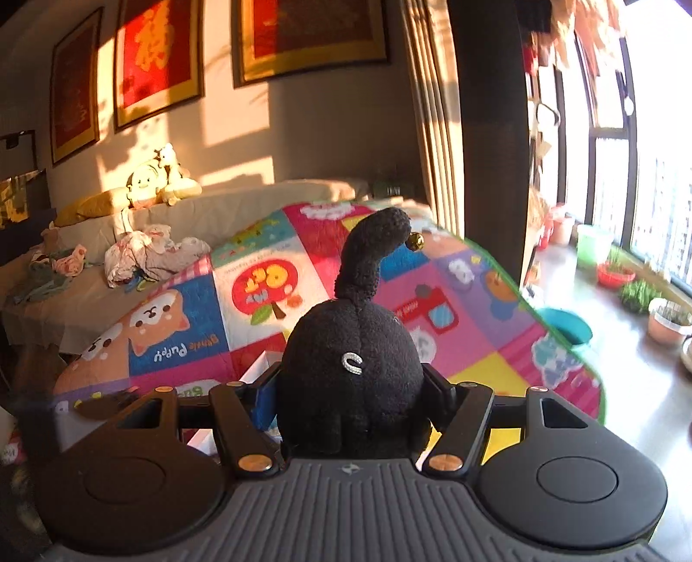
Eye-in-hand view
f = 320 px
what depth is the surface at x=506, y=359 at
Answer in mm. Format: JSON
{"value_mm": 455}
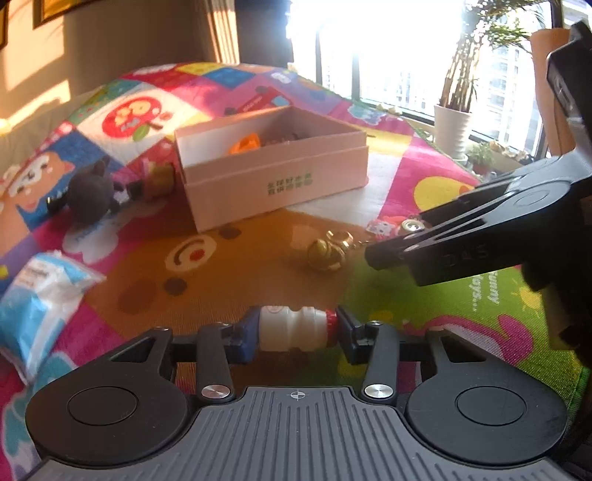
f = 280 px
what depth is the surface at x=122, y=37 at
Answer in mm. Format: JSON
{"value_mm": 843}
